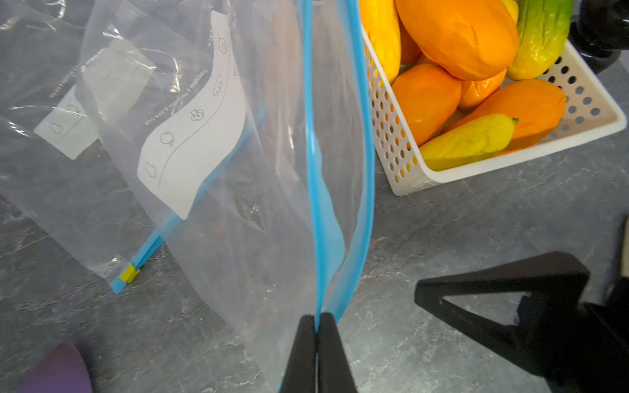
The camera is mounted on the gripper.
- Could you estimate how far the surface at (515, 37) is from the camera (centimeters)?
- Roughly 25.3 centimeters.
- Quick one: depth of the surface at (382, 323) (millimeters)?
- I'd estimate 253 millimeters.
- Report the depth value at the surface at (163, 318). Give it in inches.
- It's roughly 9.2 inches from the lens.
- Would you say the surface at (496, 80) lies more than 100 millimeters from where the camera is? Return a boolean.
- true
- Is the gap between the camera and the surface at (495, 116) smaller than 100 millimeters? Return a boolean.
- false
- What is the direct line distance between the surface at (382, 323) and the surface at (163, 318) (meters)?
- It comes to 0.221 meters.
